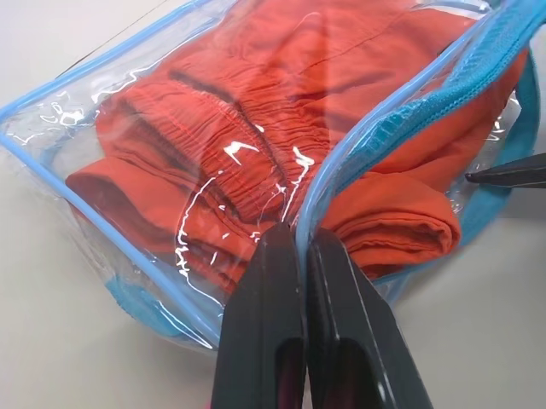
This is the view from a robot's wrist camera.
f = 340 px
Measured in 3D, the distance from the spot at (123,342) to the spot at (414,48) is 17 cm.
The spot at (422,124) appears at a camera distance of 10 cm.
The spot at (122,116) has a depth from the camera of 15 cm.
